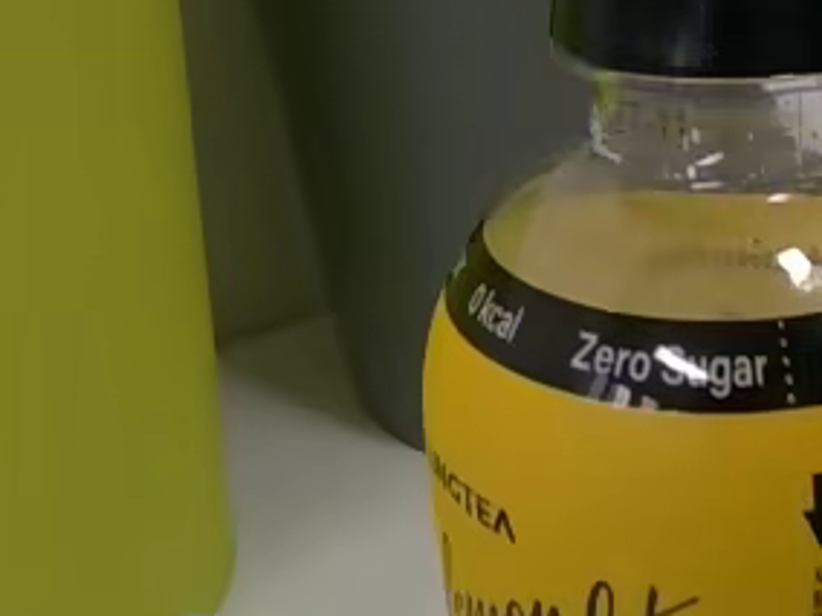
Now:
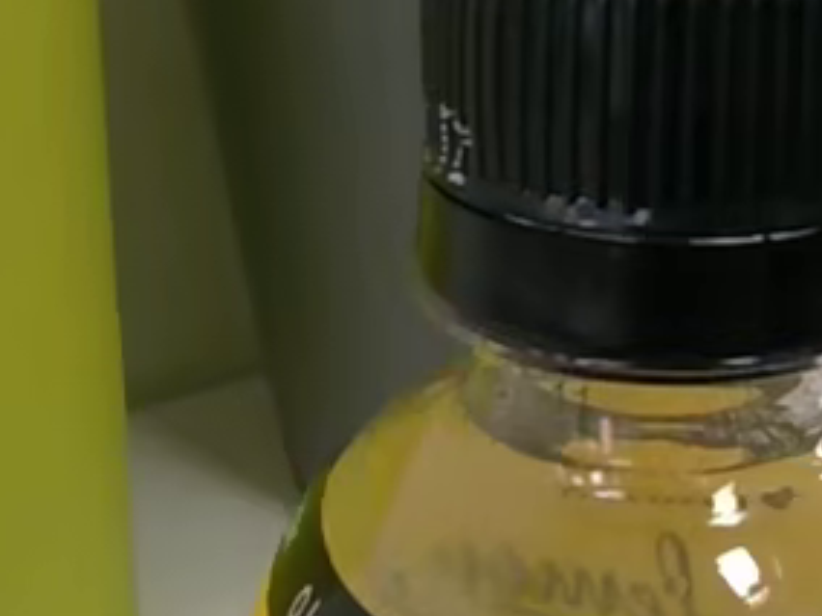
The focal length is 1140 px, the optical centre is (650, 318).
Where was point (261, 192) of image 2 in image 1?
[325, 131]
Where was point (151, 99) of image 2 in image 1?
[208, 59]
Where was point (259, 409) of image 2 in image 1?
[323, 348]
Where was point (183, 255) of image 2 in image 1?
[245, 207]
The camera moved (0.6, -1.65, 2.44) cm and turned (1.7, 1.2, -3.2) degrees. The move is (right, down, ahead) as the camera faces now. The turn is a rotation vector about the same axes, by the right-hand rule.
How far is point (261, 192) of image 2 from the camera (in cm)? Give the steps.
Same point in image 1: (325, 131)
Lens distortion: small
Without the rotation = (325, 131) rotated by (-1.7, -1.2, 3.2) degrees = (311, 146)
Parallax in x = 311 - 261 = 50 px
Pixels from centre = 311 - 650 = -339 px
Depth = (focal length * move right - pixels from centre * move ahead) / parallax = (1140 * 0.6 - (-339) * 2.44) / 50 = (684 - (-827.16)) / 50 = 1511.16 / 50 = 30.2 cm
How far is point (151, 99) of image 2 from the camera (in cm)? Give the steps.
Same point in image 1: (208, 59)
Lens distortion: small
Without the rotation = (208, 59) rotated by (-1.7, -1.2, 3.2) degrees = (198, 67)
Parallax in x = 198 - 151 = 47 px
Pixels from centre = 198 - 650 = -452 px
Depth = (focal length * move right - pixels from centre * move ahead) / parallax = (1140 * 0.6 - (-452) * 2.44) / 47 = (684 - (-1102.88)) / 47 = 1786.88 / 47 = 38.0 cm
